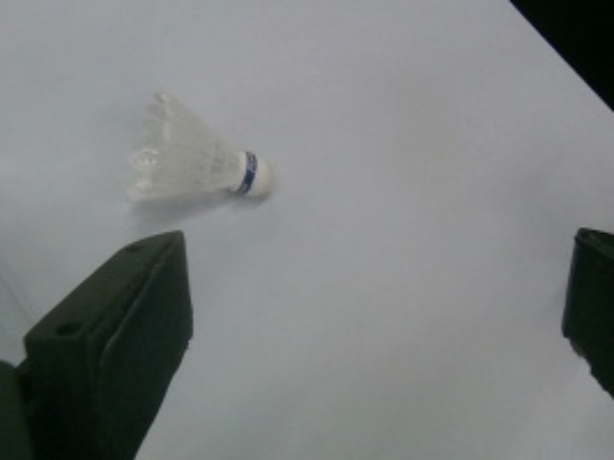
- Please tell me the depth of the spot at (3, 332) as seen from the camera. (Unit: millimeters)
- 242 millimetres
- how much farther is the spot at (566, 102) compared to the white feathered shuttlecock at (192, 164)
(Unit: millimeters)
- 201 millimetres
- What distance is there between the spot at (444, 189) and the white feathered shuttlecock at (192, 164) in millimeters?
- 197 millimetres
